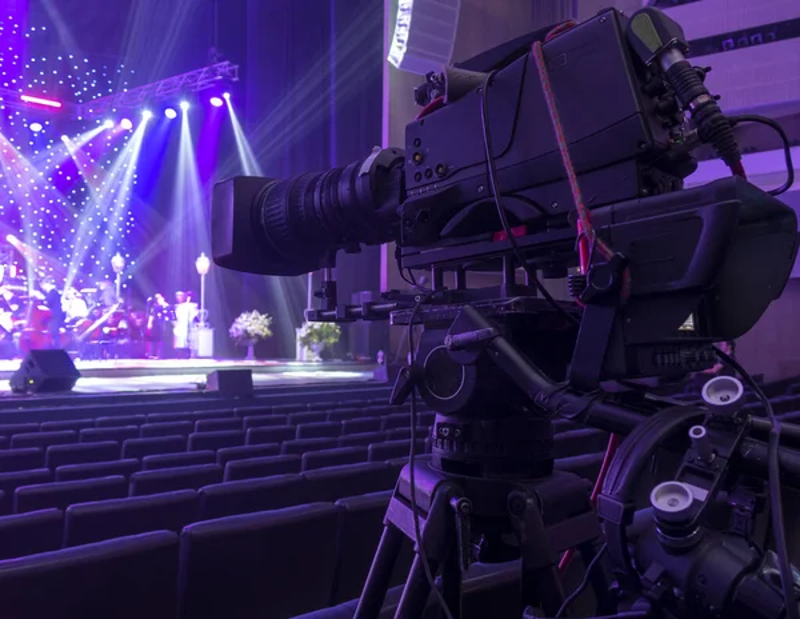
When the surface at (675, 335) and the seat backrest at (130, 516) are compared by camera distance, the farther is the seat backrest at (130, 516).
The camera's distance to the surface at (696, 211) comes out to 191 cm.
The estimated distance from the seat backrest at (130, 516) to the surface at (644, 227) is 236 cm.
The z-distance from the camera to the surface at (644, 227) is 196 cm.
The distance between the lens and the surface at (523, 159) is 214 cm.
